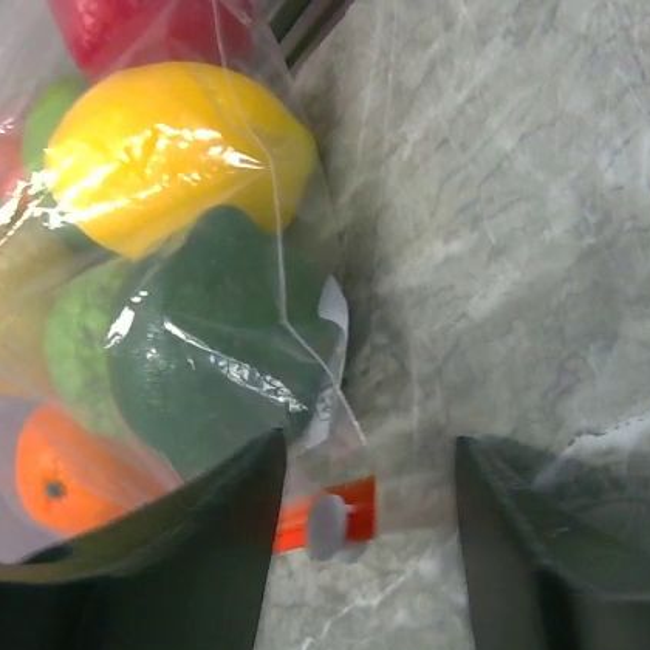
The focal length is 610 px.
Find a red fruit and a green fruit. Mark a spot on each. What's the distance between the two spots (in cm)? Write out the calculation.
Red fruit: pixel (110, 34), depth: about 20.0 cm
Green fruit: pixel (211, 372), depth: about 15.5 cm
Difference in the image plane: about 12.3 cm
Depth difference = 20.0 - 15.5 = 4.5 cm
Total distance = sqrt(difference in the image plane^2 + depth difference^2) = sqrt(12.3^2 + 4.5^2) = 13.1 cm
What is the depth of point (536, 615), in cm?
6.8
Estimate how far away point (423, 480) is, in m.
0.17
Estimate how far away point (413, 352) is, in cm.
17.3
